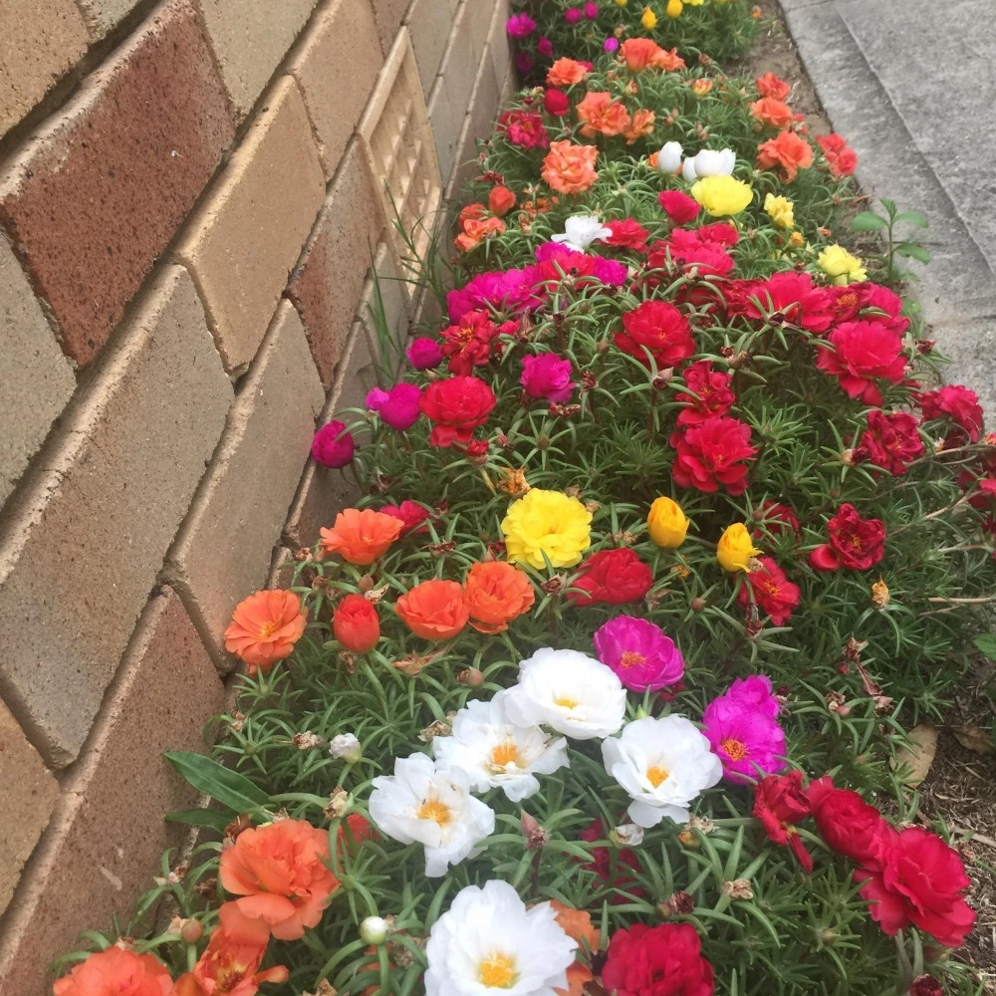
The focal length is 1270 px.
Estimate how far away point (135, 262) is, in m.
0.535
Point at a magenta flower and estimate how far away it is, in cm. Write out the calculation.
Pixel: (638, 653)
Edge pixels: (599, 628), (680, 679)
Apparent size = √((680 - 599)² + (679 - 628)²) = 96 px
Actual size ≈ 4.3 cm
Depth = focal length · actual size / apparent size = 1270 · 4.3 / 96 = 56.9 cm
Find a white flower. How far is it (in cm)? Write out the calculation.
Pixel: (499, 750)
Edge pixels: (436, 737), (565, 766)
Apparent size = √((565 - 436)² + (766 - 737)²) = 132 px
Actual size ≈ 5.3 cm
Depth = focal length · actual size / apparent size = 1270 · 5.3 / 132 = 51.0 cm
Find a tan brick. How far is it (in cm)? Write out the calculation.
Pixel: (249, 480)
Edge pixels: (201, 632), (300, 322)
Apparent size = √((300 - 201)² + (632 - 322)²) = 325 px
Actual size ≈ 16.1 cm
Depth = focal length · actual size / apparent size = 1270 · 16.1 / 325 = 62.9 cm
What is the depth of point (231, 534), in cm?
60.3
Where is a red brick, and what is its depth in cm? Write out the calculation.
Pixel: (337, 261)
Edge pixels: (323, 382), (357, 141)
Apparent size = √((357 - 323)² + (382 - 141)²) = 243 px
Actual size ≈ 14.2 cm
Depth = focal length · actual size / apparent size = 1270 · 14.2 / 243 = 74.2 cm
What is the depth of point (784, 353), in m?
0.725
